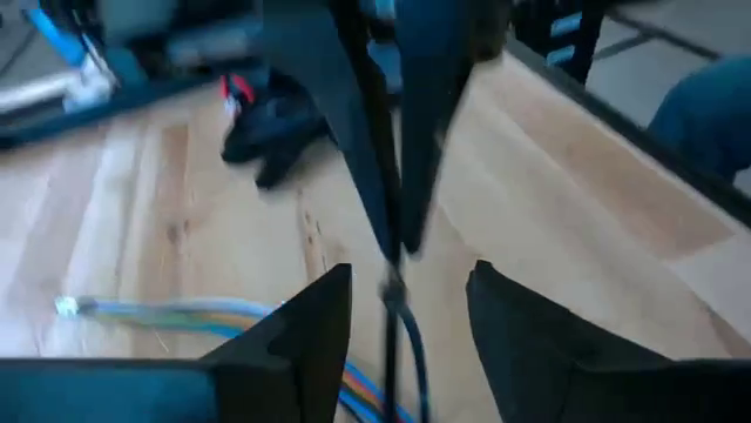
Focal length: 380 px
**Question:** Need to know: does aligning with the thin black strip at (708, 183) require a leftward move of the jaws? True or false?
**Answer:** false

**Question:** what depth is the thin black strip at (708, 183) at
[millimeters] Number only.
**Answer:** 226

